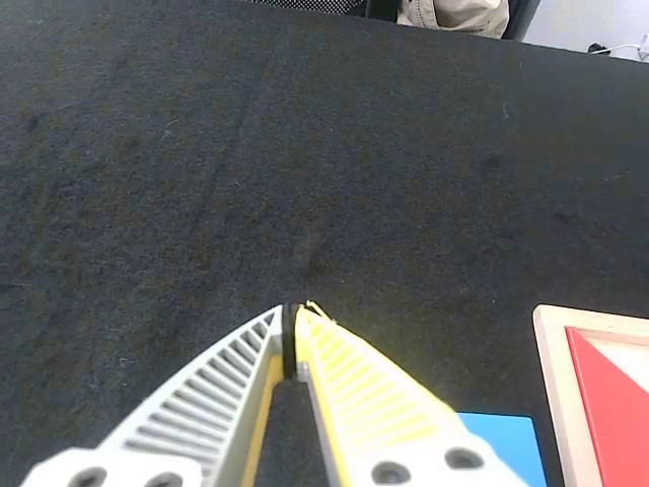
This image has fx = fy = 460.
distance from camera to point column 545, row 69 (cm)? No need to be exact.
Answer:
36
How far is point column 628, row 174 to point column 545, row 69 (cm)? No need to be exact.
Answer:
12
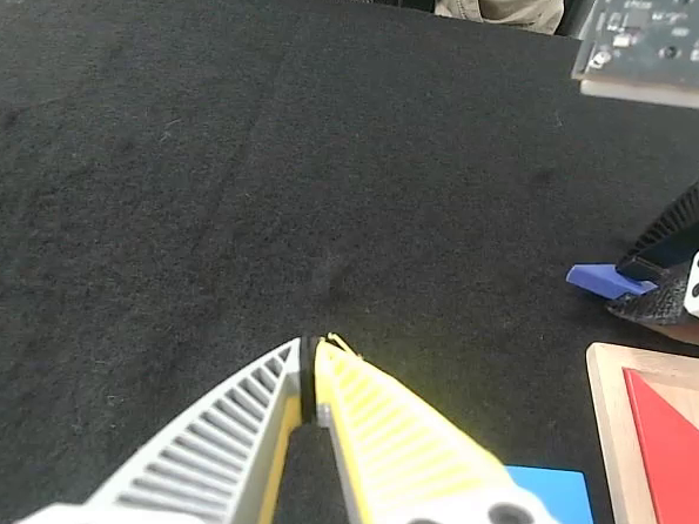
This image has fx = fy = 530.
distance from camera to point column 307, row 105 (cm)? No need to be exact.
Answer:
30
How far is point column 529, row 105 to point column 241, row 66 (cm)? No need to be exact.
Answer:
17
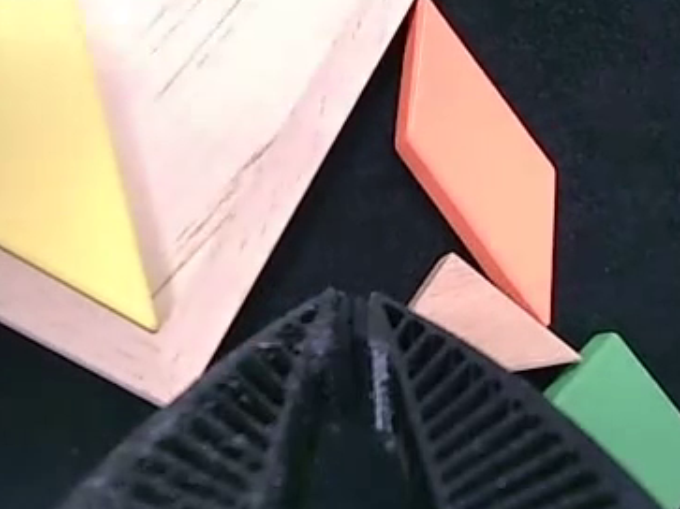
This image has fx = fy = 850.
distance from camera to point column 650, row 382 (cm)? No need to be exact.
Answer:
17
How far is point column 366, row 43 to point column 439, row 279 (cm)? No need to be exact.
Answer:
5
